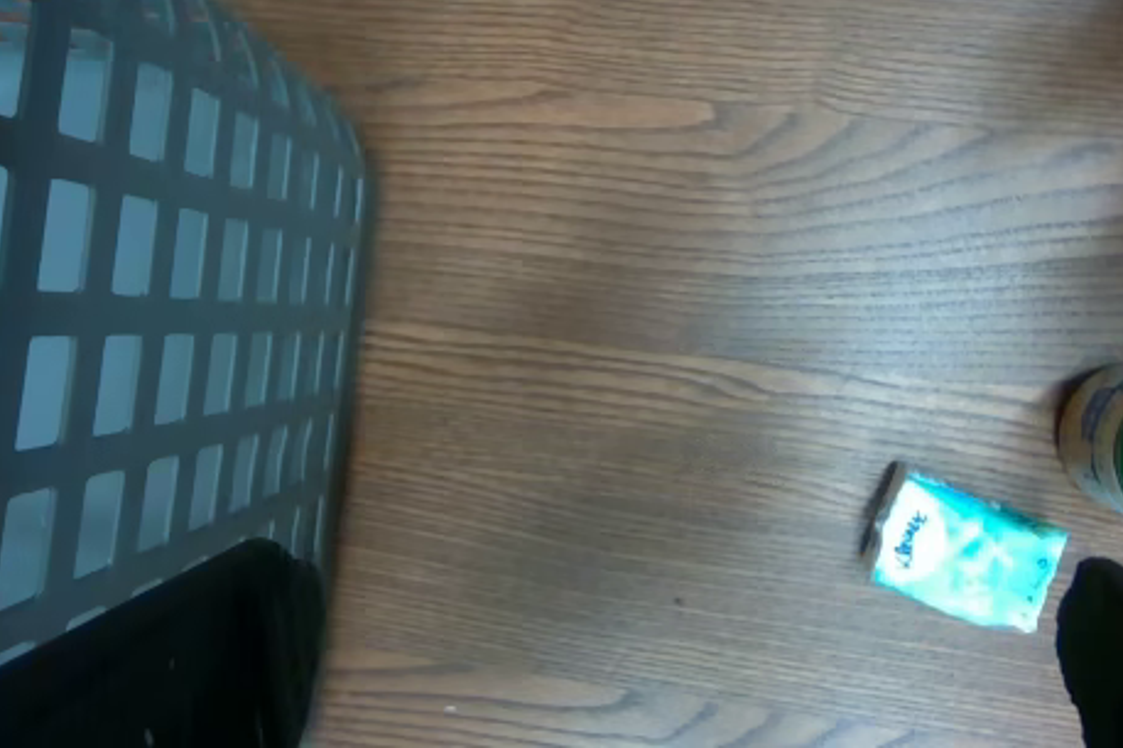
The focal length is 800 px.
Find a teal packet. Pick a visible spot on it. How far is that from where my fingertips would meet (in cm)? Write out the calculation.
Where the fingertips would meet: pixel (674, 591), depth ~ 9.5 cm
Teal packet: pixel (959, 553), depth ~ 34.3 cm
Ahead = object depth - fingertip depth = 34.3 - 9.5 = 24.8 cm
Right of the fingertips ~ 12.1 cm
Down from the fingertips ~ 7.2 cm
Distance = sqrt(ahead**2 + right**2 + down**2) = sqrt(24.8**2 + 12.1**2 + 7.2**2) = 28.5 cm
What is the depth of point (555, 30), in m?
0.393
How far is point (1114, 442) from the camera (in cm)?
30.4
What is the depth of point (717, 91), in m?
0.386
